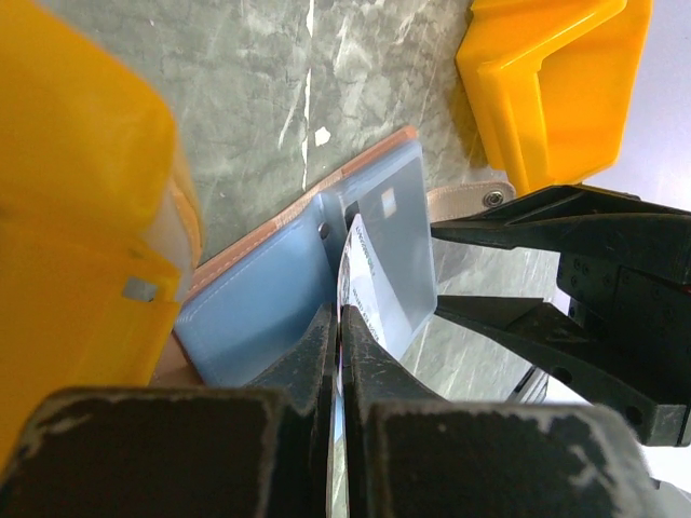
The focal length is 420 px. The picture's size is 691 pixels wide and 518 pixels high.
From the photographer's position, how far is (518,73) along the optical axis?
206 mm

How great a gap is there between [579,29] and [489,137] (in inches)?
3.23

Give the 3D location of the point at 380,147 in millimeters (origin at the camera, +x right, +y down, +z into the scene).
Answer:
(16, -50, 184)

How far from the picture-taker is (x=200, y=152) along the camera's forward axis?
0.382 feet

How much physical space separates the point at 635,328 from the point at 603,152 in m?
0.139

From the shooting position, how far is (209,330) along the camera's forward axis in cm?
11.9

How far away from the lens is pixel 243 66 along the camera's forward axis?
12.3 cm

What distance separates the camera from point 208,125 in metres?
0.117

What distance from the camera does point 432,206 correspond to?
0.762 ft

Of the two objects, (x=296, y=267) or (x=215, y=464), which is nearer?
(x=215, y=464)

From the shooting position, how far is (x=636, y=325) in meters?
0.183

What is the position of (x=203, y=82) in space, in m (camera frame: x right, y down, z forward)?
(-0.038, -0.048, 0.114)

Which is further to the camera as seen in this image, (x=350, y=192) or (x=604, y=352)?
(x=604, y=352)

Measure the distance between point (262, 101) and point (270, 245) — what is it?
0.045 m

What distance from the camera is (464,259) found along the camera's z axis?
30.0 centimetres

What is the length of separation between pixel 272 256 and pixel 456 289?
0.632 ft

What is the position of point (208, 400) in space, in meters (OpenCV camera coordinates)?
(-0.011, 0.011, 0.034)

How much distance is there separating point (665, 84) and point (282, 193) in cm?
67.9

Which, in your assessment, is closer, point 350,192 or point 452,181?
point 350,192

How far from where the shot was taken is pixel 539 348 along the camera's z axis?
20.0 centimetres

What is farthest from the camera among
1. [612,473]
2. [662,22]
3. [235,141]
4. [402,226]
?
[662,22]

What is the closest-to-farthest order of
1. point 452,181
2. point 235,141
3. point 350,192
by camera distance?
1. point 235,141
2. point 350,192
3. point 452,181

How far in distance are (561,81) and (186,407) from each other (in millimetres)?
354
